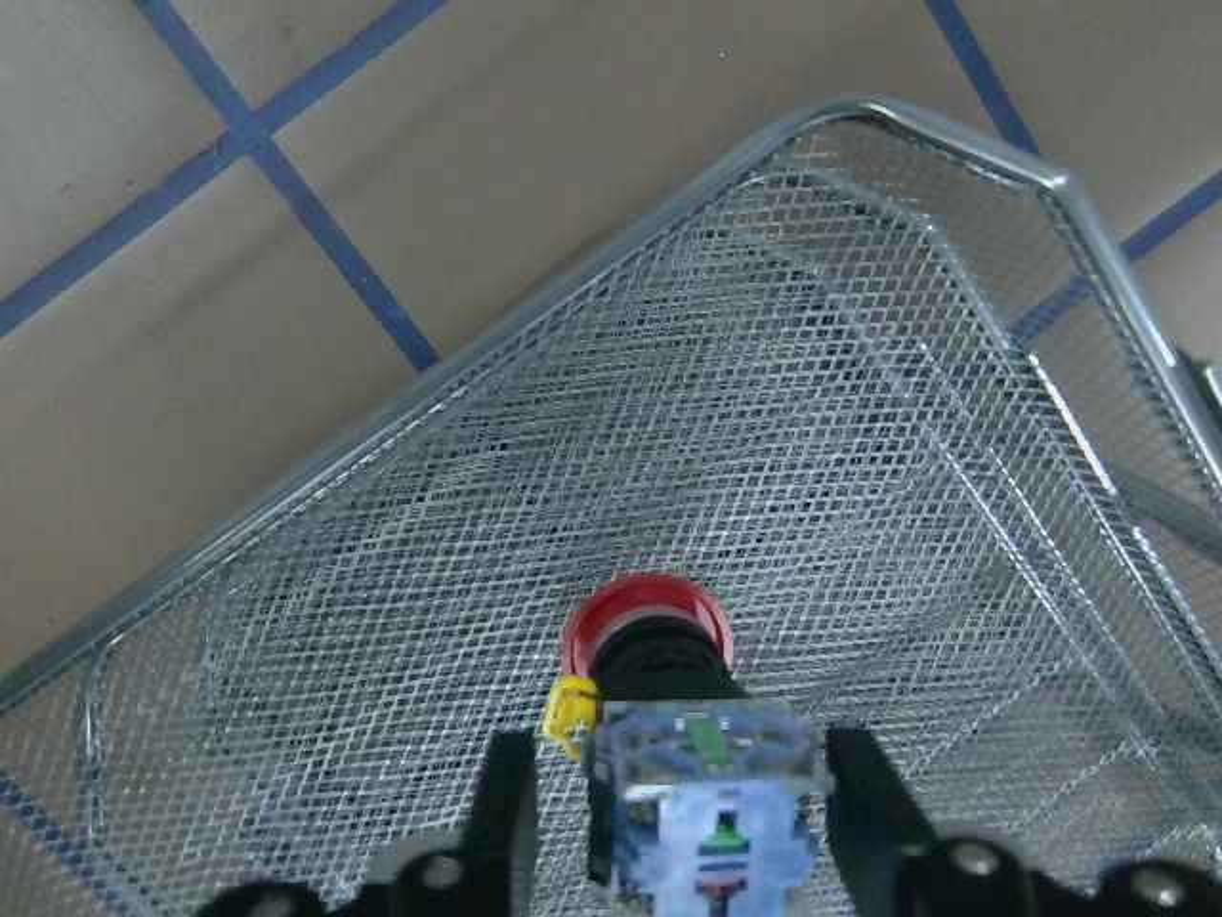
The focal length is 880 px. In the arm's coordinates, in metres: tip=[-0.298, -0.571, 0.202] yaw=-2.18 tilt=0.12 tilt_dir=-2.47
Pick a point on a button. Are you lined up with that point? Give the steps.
Button: pixel (650, 623)
Where the gripper would land: (681, 784)
Gap right in the image ~ 0.009 m (as if seen from straight overhead; perspective puts the point's pixel left of the landing spot)
Gap up in the image ~ 0.000 m
Image right, in the arm's axes = (cos(yaw), sin(yaw)) = (cos(-2.18), sin(-2.18)) = (-0.572, -0.820)
Image up, in the arm's axes = (-sin(yaw), cos(yaw)) = (0.820, -0.572)
Move = gap right * image right + gap up * image up = 0.009 * (-0.572, -0.820) + 0.000 * (0.820, -0.572) = (-0.005, -0.007) m
New position = tip + move = (-0.298, -0.571) + (-0.005, -0.007) = (-0.303, -0.578) m
Distance to move = sqrt((-0.005)**2 + (-0.007)**2) = 0.009 m
Lined up (within 0.02 m)? 0.009 < 0.02, so yes
